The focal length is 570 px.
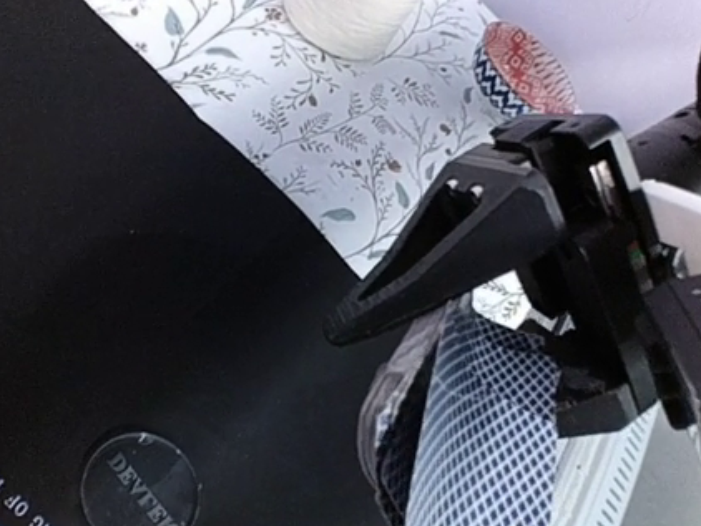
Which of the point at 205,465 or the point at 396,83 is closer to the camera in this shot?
the point at 205,465

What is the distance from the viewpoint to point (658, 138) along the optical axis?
0.18m

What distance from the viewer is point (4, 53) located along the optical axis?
30.7cm

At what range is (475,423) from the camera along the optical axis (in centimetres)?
14.1

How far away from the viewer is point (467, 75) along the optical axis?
53.6 cm

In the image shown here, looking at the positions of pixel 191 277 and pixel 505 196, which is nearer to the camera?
pixel 505 196

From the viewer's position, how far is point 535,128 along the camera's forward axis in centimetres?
16.7

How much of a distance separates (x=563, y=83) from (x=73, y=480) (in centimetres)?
53.6

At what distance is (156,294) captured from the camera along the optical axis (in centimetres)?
29.8

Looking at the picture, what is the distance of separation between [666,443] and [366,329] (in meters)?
0.44

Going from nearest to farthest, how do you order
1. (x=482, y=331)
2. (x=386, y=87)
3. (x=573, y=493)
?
(x=482, y=331) < (x=573, y=493) < (x=386, y=87)

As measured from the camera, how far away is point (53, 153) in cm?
30.0

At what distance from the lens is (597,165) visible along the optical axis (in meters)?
0.15

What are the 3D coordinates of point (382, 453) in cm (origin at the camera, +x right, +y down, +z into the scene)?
(0.7, 4.5, 12.9)

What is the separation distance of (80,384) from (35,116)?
0.540 ft

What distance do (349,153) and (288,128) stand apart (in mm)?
50

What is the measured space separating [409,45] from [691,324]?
1.515 feet

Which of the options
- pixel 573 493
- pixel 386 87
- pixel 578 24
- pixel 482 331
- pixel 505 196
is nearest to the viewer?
pixel 505 196

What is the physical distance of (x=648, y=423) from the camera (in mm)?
454

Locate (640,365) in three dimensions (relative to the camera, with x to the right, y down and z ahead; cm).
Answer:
(9.2, 3.2, 16.1)

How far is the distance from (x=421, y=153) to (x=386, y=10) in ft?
0.39

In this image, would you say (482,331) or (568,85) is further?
(568,85)

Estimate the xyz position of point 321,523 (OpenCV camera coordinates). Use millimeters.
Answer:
(-17, 138, 280)
